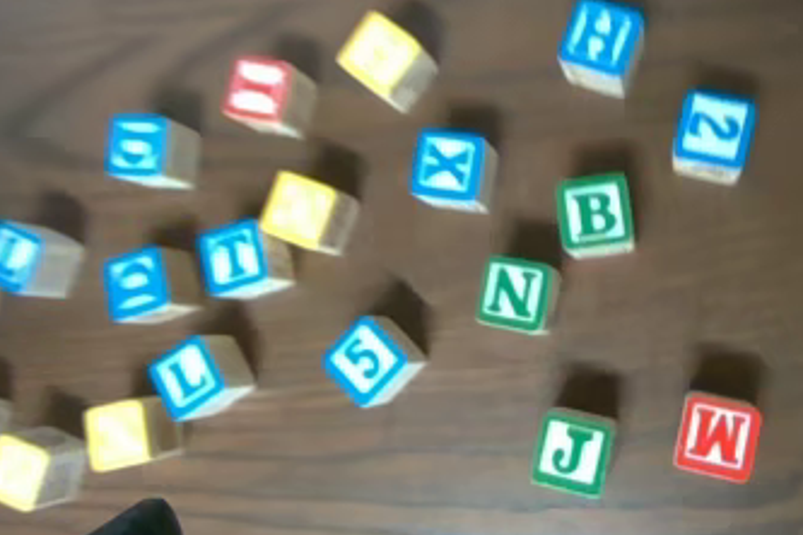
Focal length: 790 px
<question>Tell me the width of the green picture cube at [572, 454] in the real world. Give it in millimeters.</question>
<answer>about 30 mm</answer>
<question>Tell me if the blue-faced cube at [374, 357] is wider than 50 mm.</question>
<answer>nope</answer>
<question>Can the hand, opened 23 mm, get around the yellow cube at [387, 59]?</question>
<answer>nope</answer>
